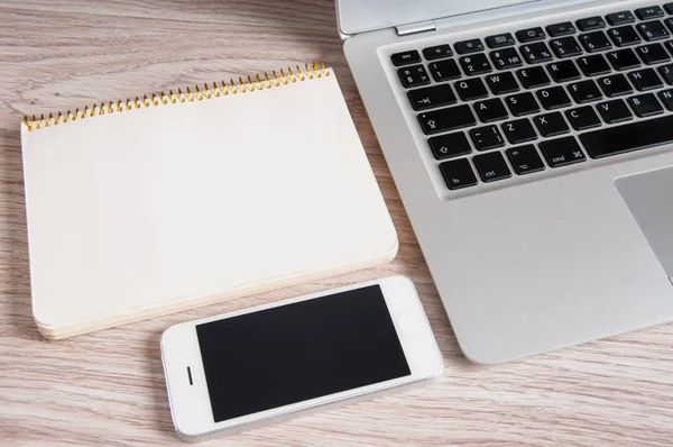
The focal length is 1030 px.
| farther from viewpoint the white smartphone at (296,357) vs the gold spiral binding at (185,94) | gold spiral binding |
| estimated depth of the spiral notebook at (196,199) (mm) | 522 |
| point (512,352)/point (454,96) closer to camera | point (512,352) |
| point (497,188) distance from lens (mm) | 534 |
